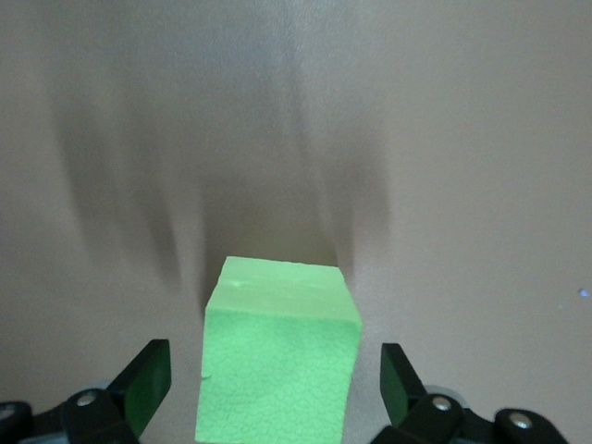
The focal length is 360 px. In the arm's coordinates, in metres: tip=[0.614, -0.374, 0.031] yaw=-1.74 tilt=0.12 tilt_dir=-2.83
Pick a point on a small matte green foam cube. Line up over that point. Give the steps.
Small matte green foam cube: pixel (282, 333)
Where the gripper would land: (276, 361)
Error right in the image ≈ 0.004 m
Error up in the image ≈ 0.027 m
Image right, in the arm's axes = (cos(yaw), sin(yaw)) = (cos(-1.74), sin(-1.74)) = (-0.168, -0.986)
Image up, in the arm's axes = (-sin(yaw), cos(yaw)) = (0.986, -0.168)
Move = error right × image right + error up × image up = 0.004 × (-0.168, -0.986) + 0.027 × (0.986, -0.168) = (0.026, -0.008) m
New position = tip + move = (0.614, -0.374) + (0.026, -0.008) = (0.640, -0.382) m
Length of the move = √(0.026² + (-0.008)²) = 0.027 m
Lined up to begin with (within 0.02 m)? 0.027 ≥ 0.02, so no
